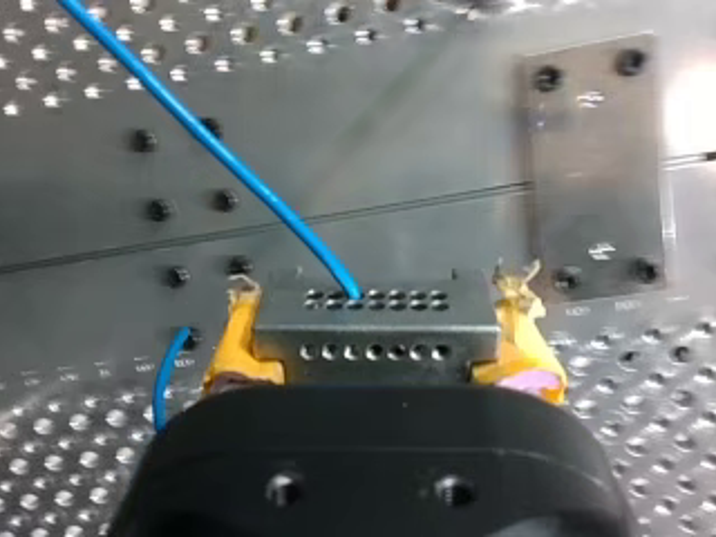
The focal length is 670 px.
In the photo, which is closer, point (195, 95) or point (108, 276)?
point (195, 95)

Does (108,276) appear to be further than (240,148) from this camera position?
Yes

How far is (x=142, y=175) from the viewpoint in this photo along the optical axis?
0.319m

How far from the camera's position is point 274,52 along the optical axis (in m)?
0.298

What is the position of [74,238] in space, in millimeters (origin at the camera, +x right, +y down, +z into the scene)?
(-136, -14, 331)

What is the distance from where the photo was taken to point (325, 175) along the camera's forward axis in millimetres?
304

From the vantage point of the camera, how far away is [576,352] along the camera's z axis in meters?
0.301

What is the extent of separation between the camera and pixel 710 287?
11.25 inches

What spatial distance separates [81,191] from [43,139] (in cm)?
2.9

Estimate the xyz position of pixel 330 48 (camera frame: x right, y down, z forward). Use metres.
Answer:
(-0.012, -0.095, 0.293)

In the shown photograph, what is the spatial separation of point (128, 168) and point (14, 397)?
0.452 ft

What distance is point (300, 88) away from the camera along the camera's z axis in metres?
0.299

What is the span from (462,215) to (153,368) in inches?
6.69

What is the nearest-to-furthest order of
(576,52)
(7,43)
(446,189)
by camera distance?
(576,52) → (446,189) → (7,43)

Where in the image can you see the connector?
(372, 303)

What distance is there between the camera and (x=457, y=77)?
28.7 centimetres

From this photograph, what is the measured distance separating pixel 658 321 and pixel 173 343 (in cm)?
22.6

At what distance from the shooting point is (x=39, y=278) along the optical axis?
338 mm
